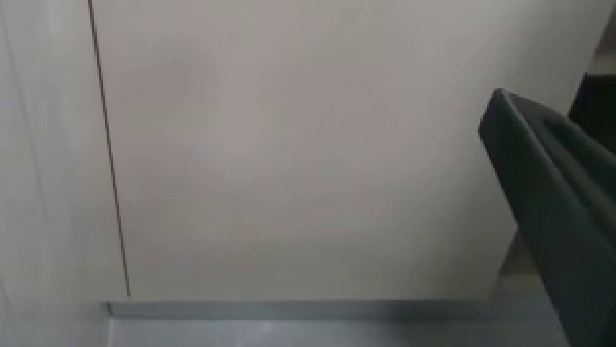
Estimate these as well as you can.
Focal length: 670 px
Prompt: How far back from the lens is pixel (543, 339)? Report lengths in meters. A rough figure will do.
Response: Approx. 0.88 m.

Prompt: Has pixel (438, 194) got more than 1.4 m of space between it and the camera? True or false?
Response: False.

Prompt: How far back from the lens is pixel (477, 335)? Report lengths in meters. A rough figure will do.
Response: Approx. 0.87 m.

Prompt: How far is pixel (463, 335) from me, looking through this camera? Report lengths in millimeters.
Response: Approx. 869 mm.

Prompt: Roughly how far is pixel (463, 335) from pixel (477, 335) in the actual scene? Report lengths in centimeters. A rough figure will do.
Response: Approx. 2 cm.

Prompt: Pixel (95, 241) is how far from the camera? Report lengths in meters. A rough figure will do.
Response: Approx. 0.63 m.

